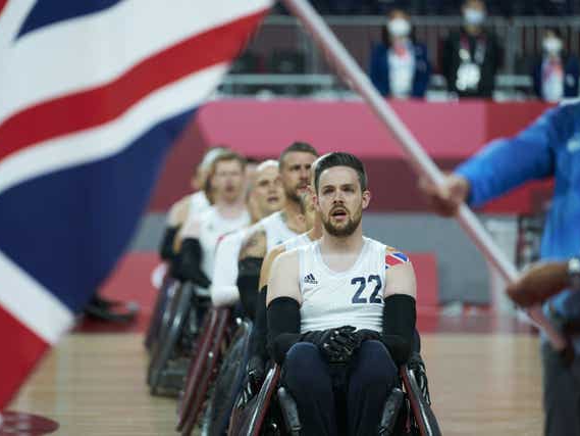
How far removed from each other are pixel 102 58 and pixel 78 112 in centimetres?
16

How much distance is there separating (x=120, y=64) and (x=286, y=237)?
5928 millimetres

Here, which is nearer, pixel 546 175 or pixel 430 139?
pixel 546 175

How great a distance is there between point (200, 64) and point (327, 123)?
21.9 meters

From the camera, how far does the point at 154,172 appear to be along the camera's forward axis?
6.32m

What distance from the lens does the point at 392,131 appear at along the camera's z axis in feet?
20.1

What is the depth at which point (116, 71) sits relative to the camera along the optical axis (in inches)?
251

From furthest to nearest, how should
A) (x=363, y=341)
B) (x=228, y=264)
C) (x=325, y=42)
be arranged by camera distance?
(x=228, y=264), (x=363, y=341), (x=325, y=42)

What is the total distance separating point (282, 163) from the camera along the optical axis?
12.5m

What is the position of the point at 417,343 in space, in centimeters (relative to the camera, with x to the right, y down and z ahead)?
(47, 46, 1016)

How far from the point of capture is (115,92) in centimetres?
636

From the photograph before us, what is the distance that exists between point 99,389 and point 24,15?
36.5ft

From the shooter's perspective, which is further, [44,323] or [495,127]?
[495,127]

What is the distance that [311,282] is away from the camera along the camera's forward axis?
983 cm

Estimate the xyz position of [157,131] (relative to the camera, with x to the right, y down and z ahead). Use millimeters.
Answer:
(-305, -199, 6378)

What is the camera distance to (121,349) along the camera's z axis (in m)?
22.5

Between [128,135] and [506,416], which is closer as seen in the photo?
[128,135]

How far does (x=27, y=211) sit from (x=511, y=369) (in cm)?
1410

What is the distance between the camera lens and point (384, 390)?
9.08 meters

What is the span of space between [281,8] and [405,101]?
5.86 metres

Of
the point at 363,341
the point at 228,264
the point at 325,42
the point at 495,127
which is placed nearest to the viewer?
the point at 325,42

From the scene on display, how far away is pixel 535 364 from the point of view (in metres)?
20.9

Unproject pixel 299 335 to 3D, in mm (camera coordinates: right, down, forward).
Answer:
(31, 402, 9516)
